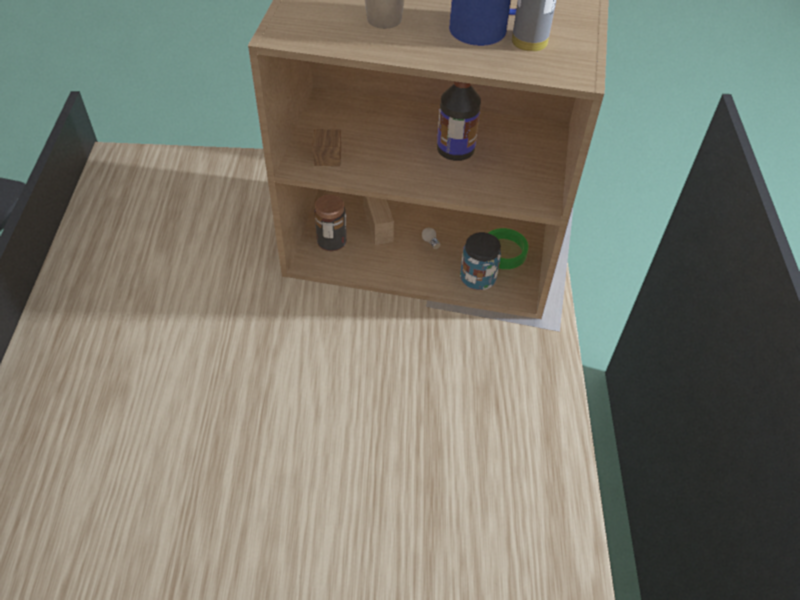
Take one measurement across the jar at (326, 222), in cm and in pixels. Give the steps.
Physical size ≈ 5.9 cm
Opposite edges: (315, 223), (345, 222)
Size in pixels = √((345 − 315)² + (223 − 222)²) = 30 px
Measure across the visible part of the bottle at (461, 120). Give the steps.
Physical size ≈ 6.5 cm
Opposite edges: (439, 119), (477, 122)
Size in pixels = √((477 − 439)² + (122 − 119)²) = 38 px
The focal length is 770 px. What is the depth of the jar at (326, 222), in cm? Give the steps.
Depth = focal length × physical size ÷ size in pixels = 770 × 5.9 ÷ 30 = 151.4 cm
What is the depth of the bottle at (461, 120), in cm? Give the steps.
Depth = focal length × physical size ÷ size in pixels = 770 × 6.5 ÷ 38 = 131.7 cm
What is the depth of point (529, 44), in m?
1.15
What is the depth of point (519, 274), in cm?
156.6
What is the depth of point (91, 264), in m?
1.57
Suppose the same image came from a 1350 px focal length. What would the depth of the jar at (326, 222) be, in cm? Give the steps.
Depth = focal length × physical size ÷ size in pixels = 1350 × 5.9 ÷ 30 = 265.5 cm
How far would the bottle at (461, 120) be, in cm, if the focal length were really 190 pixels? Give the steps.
Depth = focal length × physical size ÷ size in pixels = 190 × 6.5 ÷ 38 = 32.5 cm
